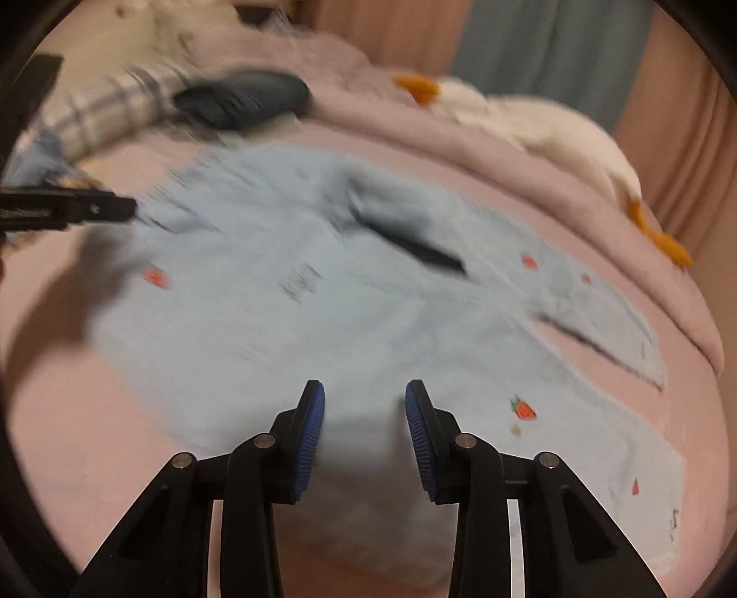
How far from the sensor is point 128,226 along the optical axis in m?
0.189

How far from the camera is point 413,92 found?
1.761 ft

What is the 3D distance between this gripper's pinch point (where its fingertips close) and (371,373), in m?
0.024

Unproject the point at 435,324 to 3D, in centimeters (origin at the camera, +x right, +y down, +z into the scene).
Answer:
(4.6, 0.5, 18.4)

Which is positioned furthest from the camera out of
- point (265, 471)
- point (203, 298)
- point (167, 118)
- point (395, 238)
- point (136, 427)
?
point (167, 118)

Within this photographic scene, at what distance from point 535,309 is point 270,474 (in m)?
0.228

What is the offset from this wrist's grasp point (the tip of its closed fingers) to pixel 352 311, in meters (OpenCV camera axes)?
(-0.009, -0.039, 0.048)

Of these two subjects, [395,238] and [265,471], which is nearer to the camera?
[265,471]

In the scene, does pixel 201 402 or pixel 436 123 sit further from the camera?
pixel 436 123

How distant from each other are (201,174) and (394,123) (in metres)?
0.373

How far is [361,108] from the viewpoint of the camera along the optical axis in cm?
44.1

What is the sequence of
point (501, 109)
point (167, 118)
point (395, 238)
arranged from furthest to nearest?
1. point (501, 109)
2. point (167, 118)
3. point (395, 238)

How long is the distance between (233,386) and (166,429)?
0.046 metres

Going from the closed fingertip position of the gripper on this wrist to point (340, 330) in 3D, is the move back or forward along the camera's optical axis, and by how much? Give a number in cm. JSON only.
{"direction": "forward", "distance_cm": 3.8}

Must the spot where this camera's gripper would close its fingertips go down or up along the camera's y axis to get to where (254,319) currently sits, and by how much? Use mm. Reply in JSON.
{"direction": "up", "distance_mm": 34}

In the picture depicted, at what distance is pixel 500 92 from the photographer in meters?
0.756

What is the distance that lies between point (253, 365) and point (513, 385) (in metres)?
0.158

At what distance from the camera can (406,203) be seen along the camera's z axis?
0.684 ft

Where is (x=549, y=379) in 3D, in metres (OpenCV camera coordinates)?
(0.133, 0.046, 0.172)

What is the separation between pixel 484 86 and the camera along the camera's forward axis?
77.1 centimetres

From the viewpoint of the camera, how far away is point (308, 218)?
0.723ft

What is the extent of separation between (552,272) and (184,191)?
1.272ft

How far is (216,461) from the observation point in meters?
0.071

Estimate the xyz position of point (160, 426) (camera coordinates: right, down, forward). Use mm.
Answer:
(-107, 58, 112)

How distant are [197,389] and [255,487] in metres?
0.092

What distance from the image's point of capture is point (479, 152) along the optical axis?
1.431ft

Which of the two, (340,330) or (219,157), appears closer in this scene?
(340,330)
